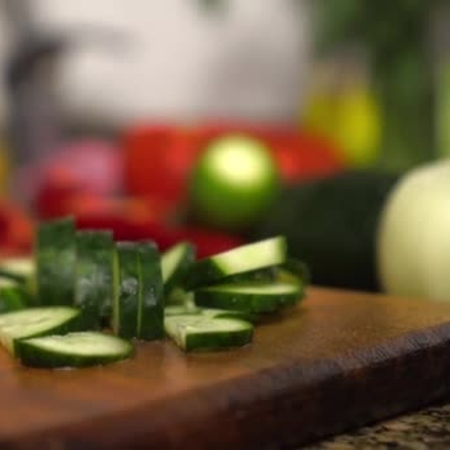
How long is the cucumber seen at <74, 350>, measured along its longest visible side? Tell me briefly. 3.8 cm, roughly.
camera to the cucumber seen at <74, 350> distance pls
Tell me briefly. 46.9 cm from the camera.
